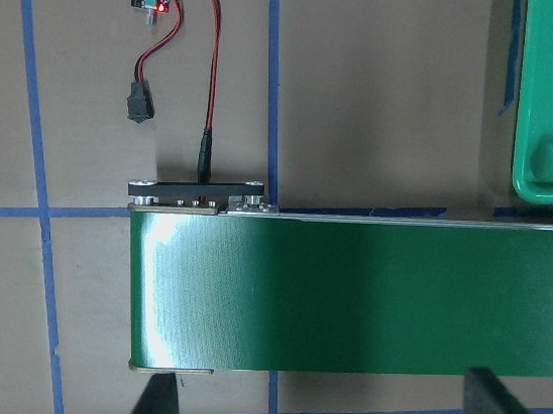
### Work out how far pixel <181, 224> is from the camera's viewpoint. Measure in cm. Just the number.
42.3

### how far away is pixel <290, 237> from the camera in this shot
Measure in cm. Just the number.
42.8

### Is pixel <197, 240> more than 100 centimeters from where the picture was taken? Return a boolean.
false

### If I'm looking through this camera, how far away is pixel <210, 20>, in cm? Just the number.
46.6

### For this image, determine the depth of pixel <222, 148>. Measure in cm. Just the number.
48.6

